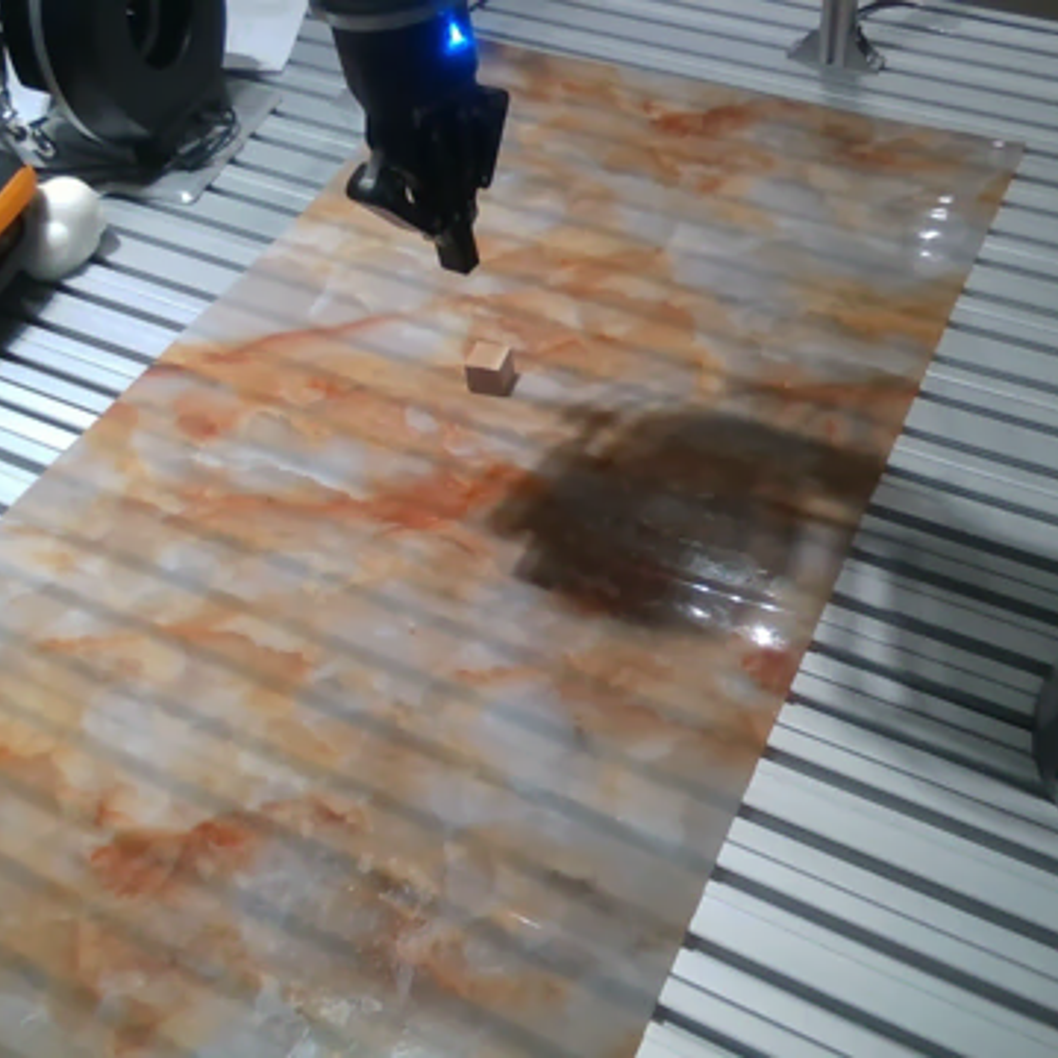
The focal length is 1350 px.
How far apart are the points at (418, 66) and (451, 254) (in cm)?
13.4
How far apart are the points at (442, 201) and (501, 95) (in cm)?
7.5
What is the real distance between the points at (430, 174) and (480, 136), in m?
0.053
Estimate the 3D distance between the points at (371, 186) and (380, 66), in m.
0.065
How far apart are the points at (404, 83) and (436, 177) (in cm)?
6.7
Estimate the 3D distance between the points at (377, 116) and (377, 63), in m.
0.033
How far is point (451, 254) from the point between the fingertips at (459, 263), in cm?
2.2
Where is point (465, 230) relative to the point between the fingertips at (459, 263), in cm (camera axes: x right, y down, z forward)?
0.6, -1.6, -1.9
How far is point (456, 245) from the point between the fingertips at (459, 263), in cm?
2.6
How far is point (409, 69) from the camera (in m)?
0.709
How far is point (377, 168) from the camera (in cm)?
74.3
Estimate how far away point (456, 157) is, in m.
0.792
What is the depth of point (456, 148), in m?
0.782
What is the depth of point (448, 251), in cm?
81.6
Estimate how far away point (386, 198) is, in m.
0.745
